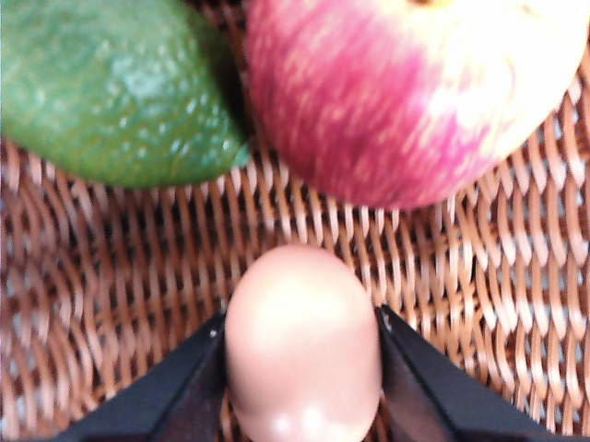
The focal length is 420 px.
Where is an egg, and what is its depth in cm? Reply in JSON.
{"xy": [304, 354], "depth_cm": 10.1}
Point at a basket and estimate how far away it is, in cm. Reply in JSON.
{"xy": [113, 272], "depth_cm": 13.5}
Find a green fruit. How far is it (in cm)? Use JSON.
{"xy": [122, 92], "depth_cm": 8.6}
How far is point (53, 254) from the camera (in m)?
0.126
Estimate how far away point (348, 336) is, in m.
0.105
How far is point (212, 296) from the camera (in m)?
0.138
